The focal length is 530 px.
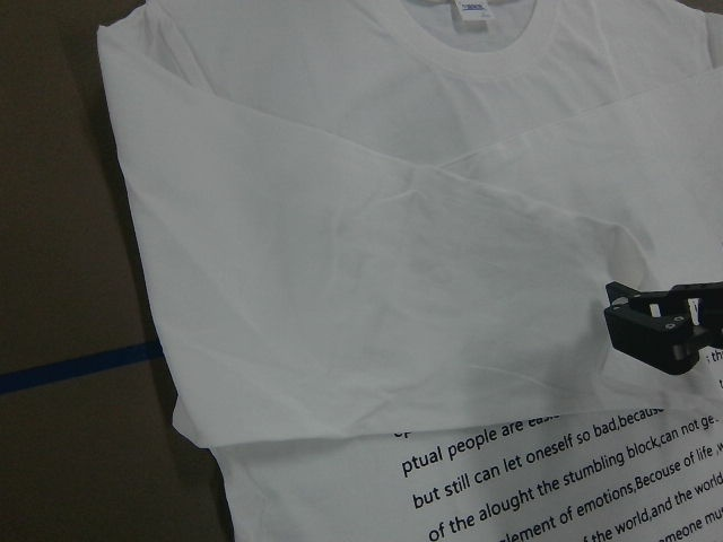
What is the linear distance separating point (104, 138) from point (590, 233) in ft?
1.145

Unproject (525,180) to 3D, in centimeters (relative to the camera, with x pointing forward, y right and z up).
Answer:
(40.3, 12.5, 7.2)

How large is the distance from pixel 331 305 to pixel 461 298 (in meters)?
0.093

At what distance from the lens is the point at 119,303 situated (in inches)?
11.65

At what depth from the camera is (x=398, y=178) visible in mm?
368

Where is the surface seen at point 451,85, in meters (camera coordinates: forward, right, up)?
(0.399, 0.068, 0.143)

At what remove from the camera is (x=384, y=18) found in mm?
390

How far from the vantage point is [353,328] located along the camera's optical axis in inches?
13.14

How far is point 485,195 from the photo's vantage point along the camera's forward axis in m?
0.387

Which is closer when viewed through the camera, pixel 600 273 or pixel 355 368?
pixel 355 368

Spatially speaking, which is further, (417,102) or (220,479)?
(417,102)

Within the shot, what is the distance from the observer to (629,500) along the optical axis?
37.7cm

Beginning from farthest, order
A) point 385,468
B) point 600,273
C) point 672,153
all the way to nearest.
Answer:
point 672,153 → point 600,273 → point 385,468

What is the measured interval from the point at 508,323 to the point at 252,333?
0.178 m

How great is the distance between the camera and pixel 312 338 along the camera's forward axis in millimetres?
324

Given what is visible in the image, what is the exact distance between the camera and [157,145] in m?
0.318

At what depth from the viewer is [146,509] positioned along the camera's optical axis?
280 millimetres

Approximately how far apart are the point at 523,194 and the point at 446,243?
0.080 metres

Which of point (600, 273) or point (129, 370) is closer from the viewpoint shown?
point (129, 370)

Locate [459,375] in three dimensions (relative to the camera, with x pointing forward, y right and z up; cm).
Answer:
(34.9, 6.4, -6.7)

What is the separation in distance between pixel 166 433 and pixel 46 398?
64 mm

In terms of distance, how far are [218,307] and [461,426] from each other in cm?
17.3

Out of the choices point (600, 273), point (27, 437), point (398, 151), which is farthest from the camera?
point (600, 273)
